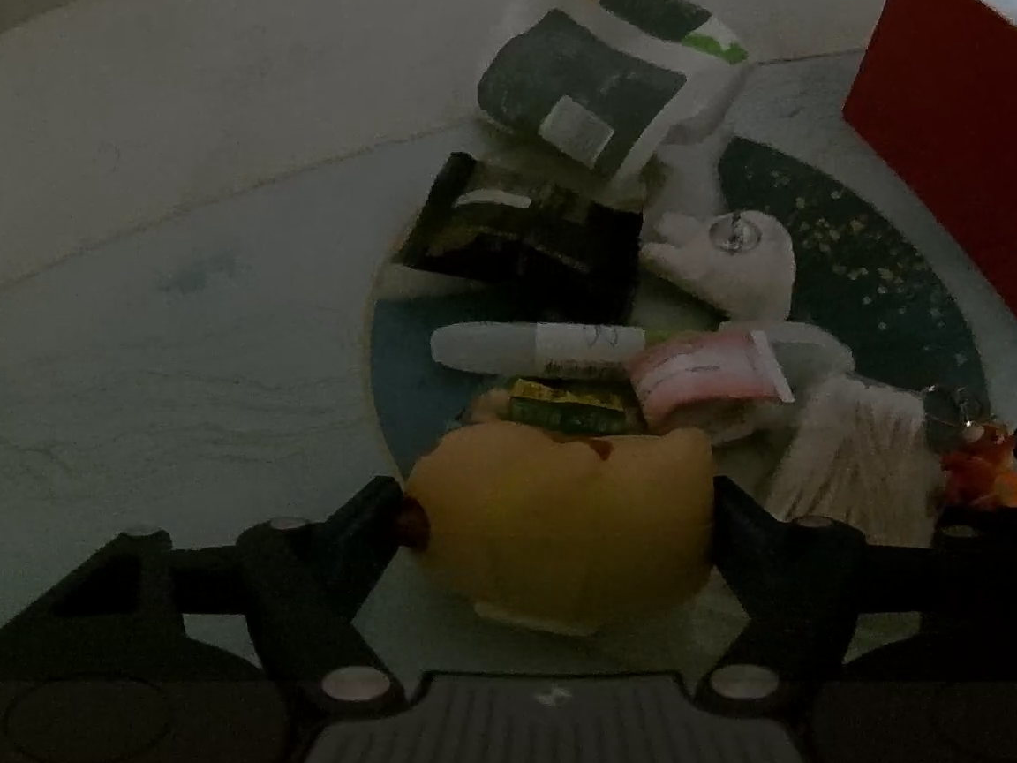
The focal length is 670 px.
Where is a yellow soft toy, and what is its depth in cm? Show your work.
Location: (569, 537)
Edge pixels: (425, 523), (709, 534)
Size in pixels = √((709 - 425)² + (534 - 523)²) = 284 px
True size ≈ 5.8 cm
Depth = focal length × true size / size in pixels = 670 × 5.8 / 284 = 13.7 cm
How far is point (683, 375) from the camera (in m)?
0.18
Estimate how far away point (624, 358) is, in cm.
19.6
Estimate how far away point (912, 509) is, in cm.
17.3
